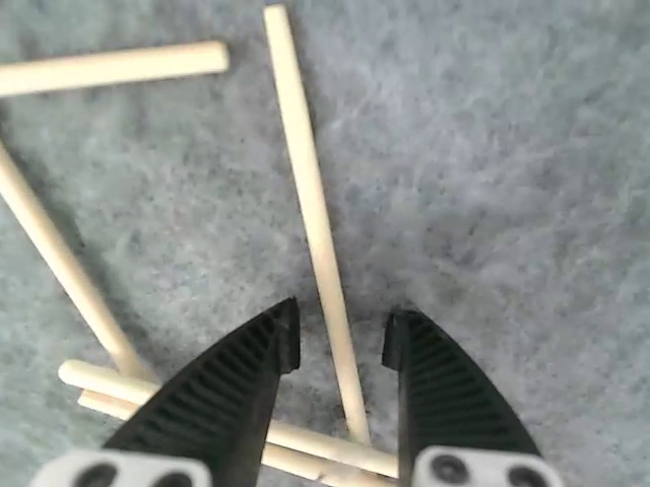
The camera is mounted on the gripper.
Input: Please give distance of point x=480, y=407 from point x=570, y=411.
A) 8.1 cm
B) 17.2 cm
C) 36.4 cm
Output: A)
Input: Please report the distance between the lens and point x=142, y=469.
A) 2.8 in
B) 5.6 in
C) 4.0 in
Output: A)
